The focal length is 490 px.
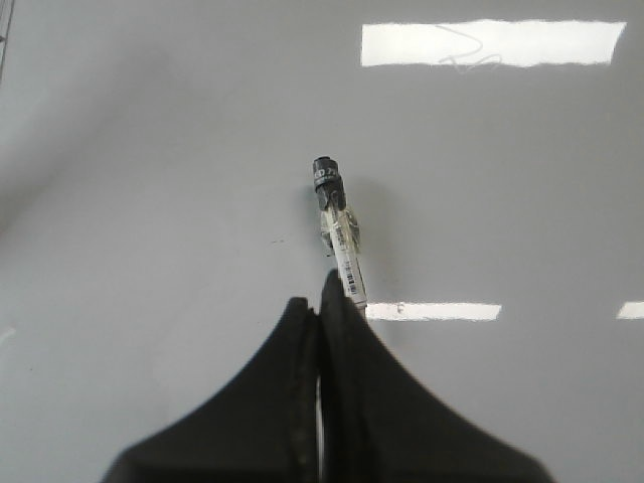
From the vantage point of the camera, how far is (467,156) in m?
0.40

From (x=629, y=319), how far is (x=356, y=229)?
211 millimetres

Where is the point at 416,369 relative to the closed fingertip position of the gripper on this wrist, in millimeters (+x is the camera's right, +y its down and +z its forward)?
(68, 74, 242)

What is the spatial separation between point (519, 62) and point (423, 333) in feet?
0.80

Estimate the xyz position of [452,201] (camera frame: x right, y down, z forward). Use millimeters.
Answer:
(103, -15, 392)

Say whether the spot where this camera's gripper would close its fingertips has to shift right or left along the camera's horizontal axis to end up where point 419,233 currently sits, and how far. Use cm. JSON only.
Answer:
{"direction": "right", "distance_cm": 7.5}

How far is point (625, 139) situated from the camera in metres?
0.41

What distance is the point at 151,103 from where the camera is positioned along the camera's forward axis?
0.41 meters

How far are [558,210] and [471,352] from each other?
133mm

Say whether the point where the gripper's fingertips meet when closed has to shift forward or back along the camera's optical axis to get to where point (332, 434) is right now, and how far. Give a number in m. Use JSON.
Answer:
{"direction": "back", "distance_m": 0.027}

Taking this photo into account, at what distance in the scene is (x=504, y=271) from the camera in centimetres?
37.8

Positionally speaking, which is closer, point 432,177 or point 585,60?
point 432,177

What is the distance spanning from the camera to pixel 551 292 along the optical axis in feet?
1.23

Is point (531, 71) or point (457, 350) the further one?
point (531, 71)

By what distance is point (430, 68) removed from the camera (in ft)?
1.39

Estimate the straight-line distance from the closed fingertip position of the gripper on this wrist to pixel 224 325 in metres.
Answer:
0.26

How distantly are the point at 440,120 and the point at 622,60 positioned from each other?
6.63 inches

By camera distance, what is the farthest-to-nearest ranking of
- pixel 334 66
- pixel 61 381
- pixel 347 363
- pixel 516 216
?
pixel 334 66
pixel 516 216
pixel 61 381
pixel 347 363

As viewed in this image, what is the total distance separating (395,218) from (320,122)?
10.1 cm

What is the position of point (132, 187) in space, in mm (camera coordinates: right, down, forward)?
(-148, -26, 389)

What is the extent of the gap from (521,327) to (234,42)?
0.32 m

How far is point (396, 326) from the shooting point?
36.6 cm

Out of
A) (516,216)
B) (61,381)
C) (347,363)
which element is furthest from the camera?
(516,216)

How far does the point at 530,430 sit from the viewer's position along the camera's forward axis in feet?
1.14

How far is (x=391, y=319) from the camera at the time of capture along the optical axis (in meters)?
0.37

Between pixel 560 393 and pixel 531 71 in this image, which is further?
pixel 531 71

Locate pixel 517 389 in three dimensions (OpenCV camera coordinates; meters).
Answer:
(0.139, 0.120, 0.355)
